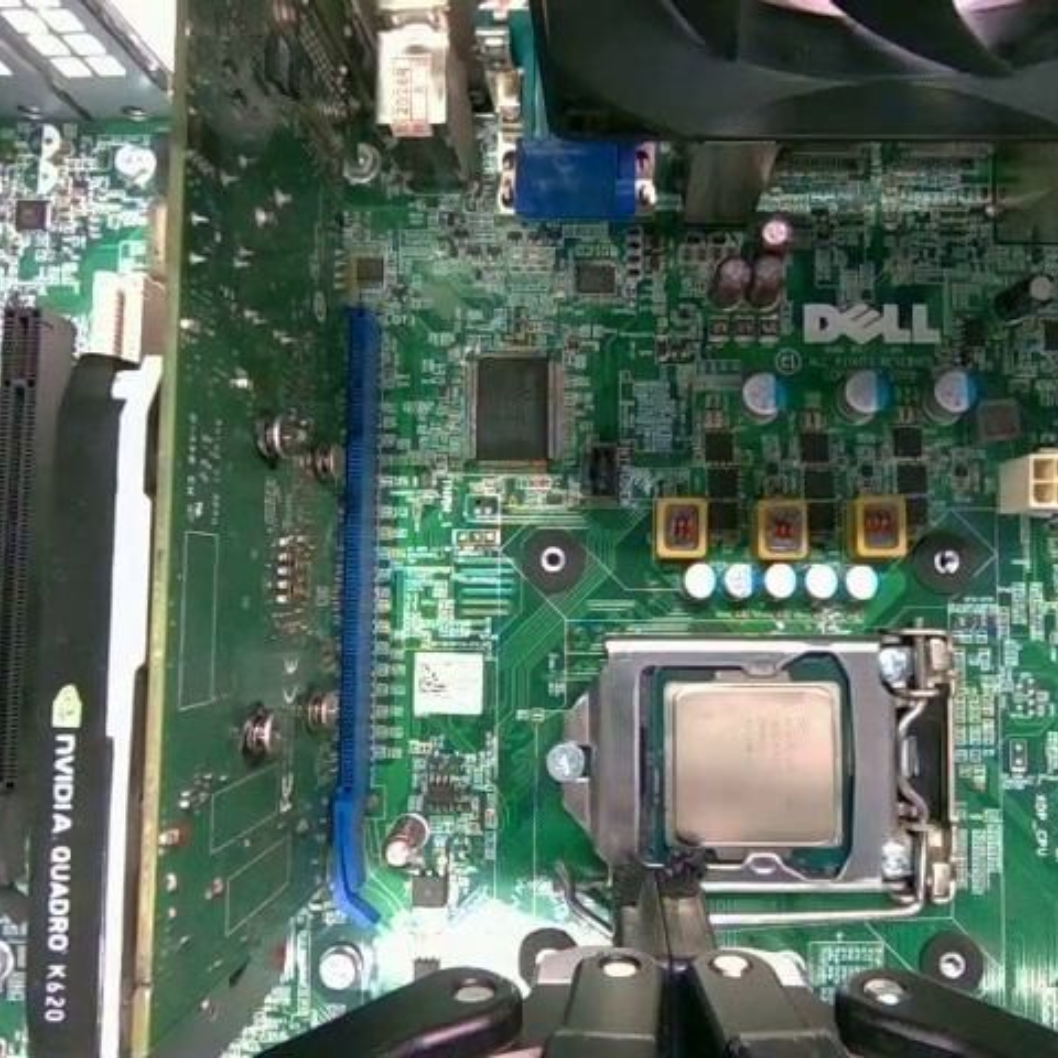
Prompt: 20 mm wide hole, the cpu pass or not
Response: No.

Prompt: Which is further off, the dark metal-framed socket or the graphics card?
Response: The dark metal-framed socket.

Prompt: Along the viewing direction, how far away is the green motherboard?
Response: 168 mm.

